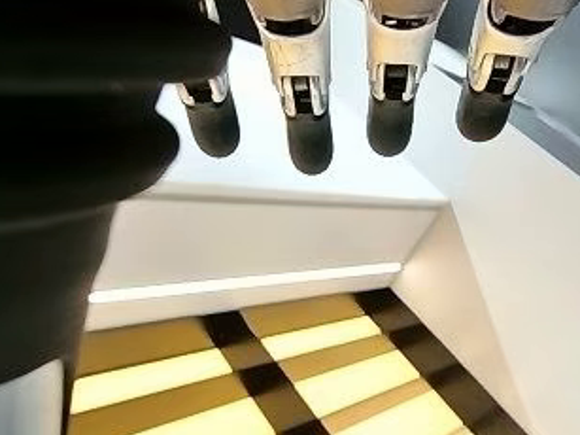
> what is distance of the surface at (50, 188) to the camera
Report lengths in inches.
2.5 inches
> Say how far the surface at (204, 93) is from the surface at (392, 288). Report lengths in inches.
54.4 inches
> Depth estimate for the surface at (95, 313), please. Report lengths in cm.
97.4 centimeters
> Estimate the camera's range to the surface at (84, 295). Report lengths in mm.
75 millimeters
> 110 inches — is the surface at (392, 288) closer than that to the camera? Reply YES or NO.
YES
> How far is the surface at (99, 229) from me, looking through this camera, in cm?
7.1 centimeters
